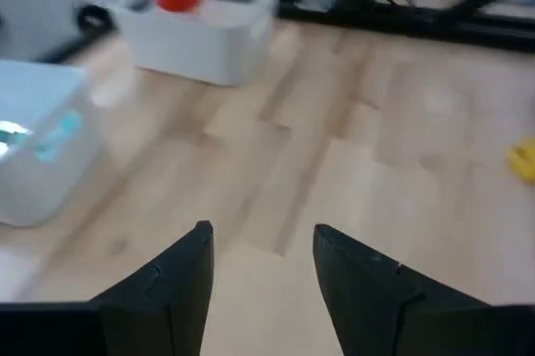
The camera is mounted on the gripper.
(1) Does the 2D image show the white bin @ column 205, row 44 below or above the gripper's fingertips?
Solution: above
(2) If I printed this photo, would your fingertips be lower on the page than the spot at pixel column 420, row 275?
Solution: no
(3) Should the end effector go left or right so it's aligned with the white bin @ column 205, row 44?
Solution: left
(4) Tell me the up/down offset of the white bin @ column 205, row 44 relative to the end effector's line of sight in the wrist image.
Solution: up: 7.8 cm
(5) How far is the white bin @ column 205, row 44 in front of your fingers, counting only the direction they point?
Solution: 31.3 cm
